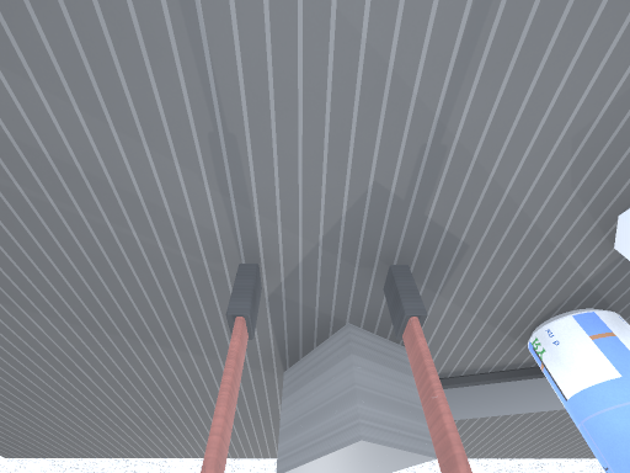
The camera sees the phone seen at 500,393 at a depth of 22.8 cm.
From the viewpoint of this photo, the spot at pixel 260,410 is 26.8 cm away.
Along the optical axis, the block seen at 352,409 lies beyond the spot at pixel 164,191 by 2.4 cm.
The scene depth at the spot at pixel 83,340 is 19.2 cm.
Looking through the camera, the spot at pixel 137,444 is about 32.5 cm away.
The spot at pixel 84,78 lies at roughly 9.4 cm from the camera.
The distance from the phone seen at 500,393 to the block seen at 352,409 is 15.7 cm.
The segment joining the spot at pixel 83,340 and the spot at pixel 116,54 has a length of 18.6 cm.
